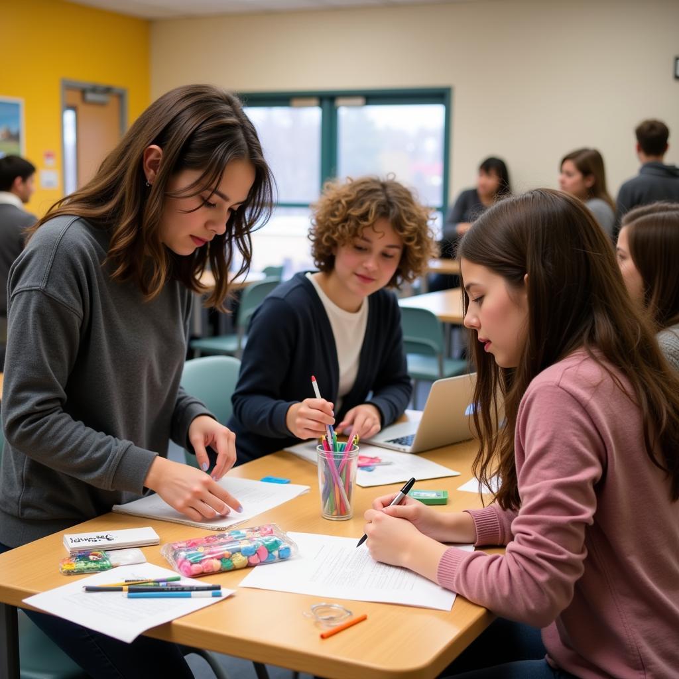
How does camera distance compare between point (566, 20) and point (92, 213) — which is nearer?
point (92, 213)

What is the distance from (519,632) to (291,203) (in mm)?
7125

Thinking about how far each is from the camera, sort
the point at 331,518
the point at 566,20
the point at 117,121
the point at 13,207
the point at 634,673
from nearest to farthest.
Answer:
the point at 634,673, the point at 331,518, the point at 13,207, the point at 566,20, the point at 117,121

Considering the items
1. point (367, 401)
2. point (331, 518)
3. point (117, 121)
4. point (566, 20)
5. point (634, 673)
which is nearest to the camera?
point (634, 673)

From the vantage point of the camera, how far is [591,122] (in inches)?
270

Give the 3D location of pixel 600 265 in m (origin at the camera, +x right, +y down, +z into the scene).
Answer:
(0.37, -0.10, 1.17)

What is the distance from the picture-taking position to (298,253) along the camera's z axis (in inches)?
327

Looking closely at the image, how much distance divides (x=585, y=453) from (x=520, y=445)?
0.43ft

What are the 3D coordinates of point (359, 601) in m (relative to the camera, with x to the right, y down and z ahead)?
(0.03, 0.35, 1.12)

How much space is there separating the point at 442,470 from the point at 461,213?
18.3 feet

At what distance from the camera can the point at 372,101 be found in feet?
25.6

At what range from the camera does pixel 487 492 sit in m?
1.62

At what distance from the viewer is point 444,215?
761cm

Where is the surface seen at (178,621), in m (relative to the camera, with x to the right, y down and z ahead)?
(-0.20, 0.35, 1.05)

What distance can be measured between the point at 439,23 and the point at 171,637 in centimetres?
705

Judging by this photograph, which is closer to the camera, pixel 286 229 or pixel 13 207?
pixel 13 207

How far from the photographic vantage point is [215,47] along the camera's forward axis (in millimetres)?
8250

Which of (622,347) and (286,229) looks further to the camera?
(286,229)

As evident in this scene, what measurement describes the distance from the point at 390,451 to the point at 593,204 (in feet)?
11.8

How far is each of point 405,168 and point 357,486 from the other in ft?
21.7

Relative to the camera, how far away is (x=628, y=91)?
6707 millimetres

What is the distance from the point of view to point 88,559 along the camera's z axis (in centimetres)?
123

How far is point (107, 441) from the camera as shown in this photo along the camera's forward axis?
1.40 metres
